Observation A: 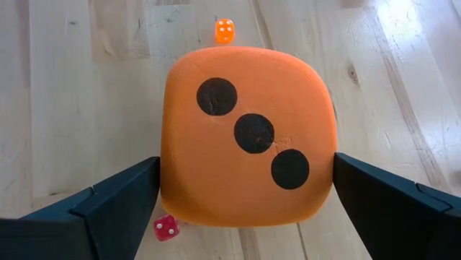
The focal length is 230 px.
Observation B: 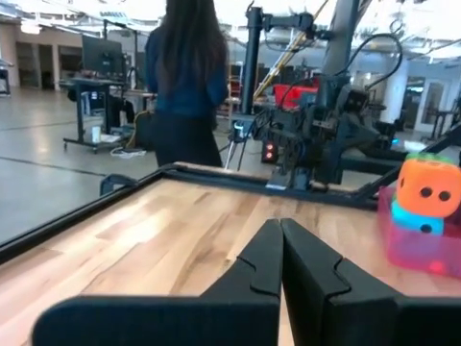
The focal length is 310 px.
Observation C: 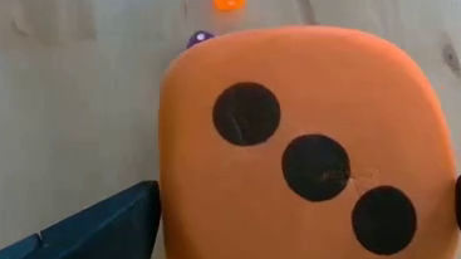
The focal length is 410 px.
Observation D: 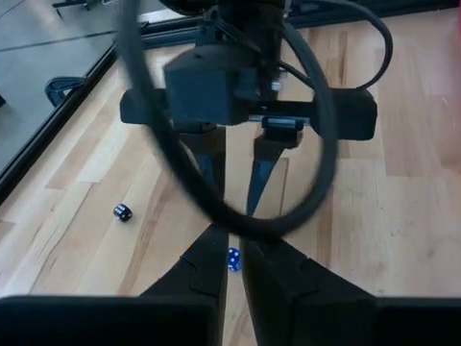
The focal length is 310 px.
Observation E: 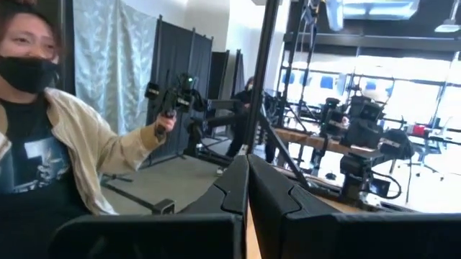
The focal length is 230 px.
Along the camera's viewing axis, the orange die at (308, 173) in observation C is 3.9 in out.
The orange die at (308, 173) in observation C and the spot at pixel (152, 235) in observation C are 1.6 in apart.
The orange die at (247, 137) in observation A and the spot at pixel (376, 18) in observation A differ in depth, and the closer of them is the orange die at (247, 137) in observation A.
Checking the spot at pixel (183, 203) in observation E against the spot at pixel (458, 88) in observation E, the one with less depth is the spot at pixel (183, 203) in observation E.
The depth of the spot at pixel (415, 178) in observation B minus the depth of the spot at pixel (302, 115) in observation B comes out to -10.4 in.
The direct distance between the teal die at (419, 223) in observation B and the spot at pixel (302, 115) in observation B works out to 14.1 in.
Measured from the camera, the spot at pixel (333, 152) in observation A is 4.1 in away.
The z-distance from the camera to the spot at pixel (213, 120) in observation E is 40.4 in.
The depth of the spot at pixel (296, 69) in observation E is 170.0 in.
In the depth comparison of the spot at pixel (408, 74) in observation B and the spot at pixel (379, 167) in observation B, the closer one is the spot at pixel (379, 167) in observation B.
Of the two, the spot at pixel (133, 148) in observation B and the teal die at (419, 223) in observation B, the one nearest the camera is the teal die at (419, 223) in observation B.
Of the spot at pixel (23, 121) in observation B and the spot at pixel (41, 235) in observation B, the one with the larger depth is the spot at pixel (23, 121) in observation B.
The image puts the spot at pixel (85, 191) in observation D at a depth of 14.3 in.
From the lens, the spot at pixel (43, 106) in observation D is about 99.5 in away.
